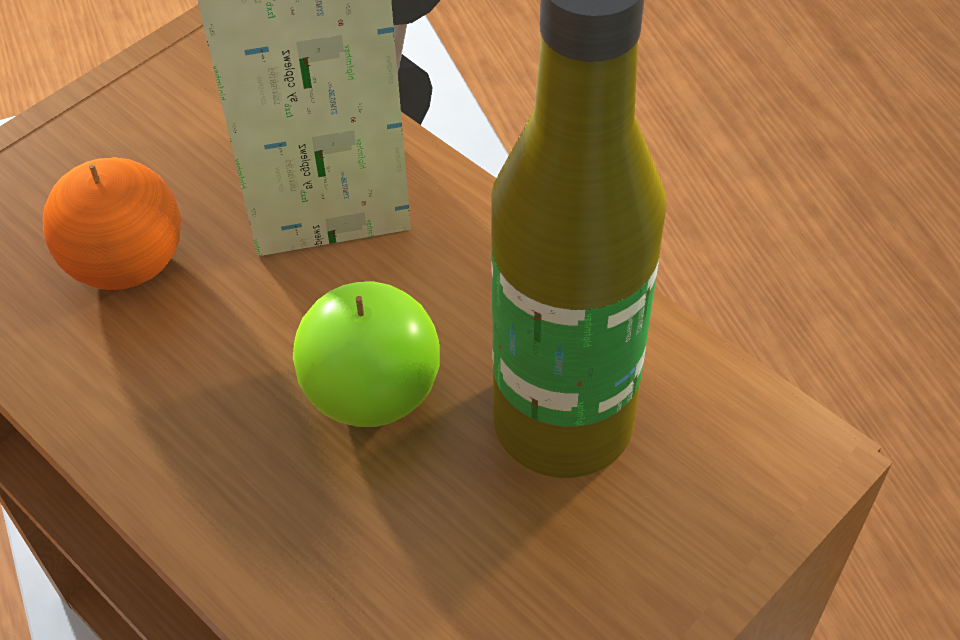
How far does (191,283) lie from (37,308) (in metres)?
0.07

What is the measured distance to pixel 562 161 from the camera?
1.356ft

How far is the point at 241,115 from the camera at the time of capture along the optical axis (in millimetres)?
545

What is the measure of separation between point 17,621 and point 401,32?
1.10 m

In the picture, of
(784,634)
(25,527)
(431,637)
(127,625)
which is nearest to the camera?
(431,637)

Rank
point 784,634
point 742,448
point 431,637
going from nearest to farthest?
point 431,637, point 742,448, point 784,634

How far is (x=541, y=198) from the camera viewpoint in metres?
0.42

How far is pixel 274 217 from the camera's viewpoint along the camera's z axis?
1.961 ft

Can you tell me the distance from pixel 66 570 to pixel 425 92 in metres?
0.46

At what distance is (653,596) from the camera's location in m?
0.51

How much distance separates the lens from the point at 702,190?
2169 millimetres

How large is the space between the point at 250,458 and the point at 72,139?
21.7 cm

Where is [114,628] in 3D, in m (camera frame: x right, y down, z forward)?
(-0.257, 0.217, 0.925)

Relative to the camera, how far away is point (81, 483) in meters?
0.55

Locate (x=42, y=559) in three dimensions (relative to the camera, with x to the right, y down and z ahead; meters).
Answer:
(-0.295, 0.161, 0.888)

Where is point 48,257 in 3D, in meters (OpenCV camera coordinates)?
(-0.203, -0.029, 0.619)

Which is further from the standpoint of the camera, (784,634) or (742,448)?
(784,634)

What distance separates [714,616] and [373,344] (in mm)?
169

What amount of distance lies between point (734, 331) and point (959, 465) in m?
0.37

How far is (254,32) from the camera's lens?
0.51 metres

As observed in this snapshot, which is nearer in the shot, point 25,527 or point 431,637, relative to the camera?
point 431,637

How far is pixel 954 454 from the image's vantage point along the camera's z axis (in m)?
1.86
